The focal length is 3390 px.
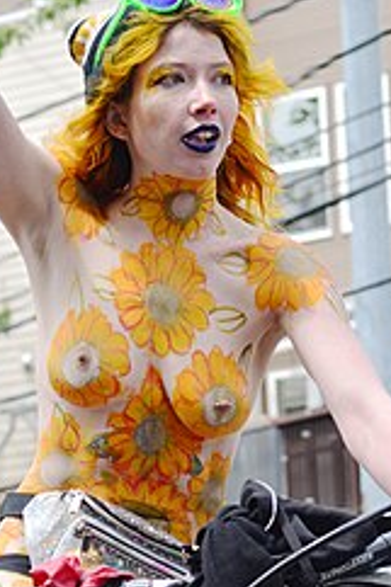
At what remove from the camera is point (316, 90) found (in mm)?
40064

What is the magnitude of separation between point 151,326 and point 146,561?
19.5 inches

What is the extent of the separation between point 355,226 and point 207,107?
660 inches

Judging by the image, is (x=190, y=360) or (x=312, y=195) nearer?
(x=190, y=360)

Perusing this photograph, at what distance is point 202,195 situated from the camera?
18.8 ft

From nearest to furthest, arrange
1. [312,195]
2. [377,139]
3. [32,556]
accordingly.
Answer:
1. [32,556]
2. [377,139]
3. [312,195]

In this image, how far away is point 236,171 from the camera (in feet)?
19.5

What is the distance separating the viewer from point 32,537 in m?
5.48

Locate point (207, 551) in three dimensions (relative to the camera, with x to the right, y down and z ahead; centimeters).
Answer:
(2, 38, 493)

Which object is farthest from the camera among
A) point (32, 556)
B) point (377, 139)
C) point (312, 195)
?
point (312, 195)

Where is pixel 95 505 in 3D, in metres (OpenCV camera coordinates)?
(-0.16, 0.34, 5.43)

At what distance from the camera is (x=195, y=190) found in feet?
18.8

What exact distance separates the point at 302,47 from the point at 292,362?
372cm

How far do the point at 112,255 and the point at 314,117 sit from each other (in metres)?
34.6

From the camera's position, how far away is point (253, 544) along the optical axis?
4865 millimetres

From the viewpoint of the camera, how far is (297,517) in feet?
16.3

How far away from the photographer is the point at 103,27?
573cm

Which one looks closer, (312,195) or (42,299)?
(42,299)

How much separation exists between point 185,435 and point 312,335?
27 centimetres

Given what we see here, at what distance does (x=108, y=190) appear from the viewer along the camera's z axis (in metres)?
5.76

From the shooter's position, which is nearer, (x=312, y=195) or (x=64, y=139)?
(x=64, y=139)

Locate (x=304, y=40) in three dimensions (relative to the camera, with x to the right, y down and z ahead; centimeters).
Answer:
(127, -295, 3961)

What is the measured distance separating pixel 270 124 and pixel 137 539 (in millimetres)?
35163
